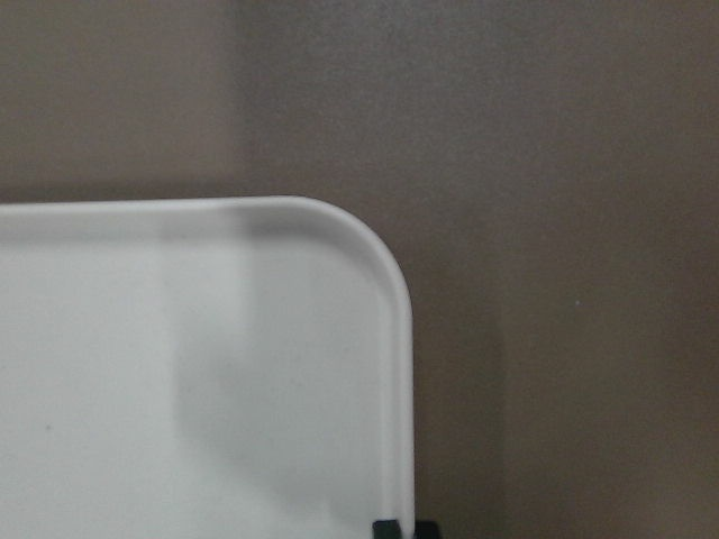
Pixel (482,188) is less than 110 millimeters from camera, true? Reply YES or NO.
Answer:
NO
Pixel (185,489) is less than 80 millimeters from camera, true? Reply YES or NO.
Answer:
NO
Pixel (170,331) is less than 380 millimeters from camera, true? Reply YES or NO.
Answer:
YES
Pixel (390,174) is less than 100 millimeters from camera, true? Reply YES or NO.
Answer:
NO
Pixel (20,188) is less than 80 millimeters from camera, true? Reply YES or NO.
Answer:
NO
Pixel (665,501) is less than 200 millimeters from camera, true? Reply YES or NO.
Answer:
YES
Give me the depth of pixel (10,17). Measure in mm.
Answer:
Around 160 millimeters
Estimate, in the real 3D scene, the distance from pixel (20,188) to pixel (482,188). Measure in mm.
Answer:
Around 142 millimeters
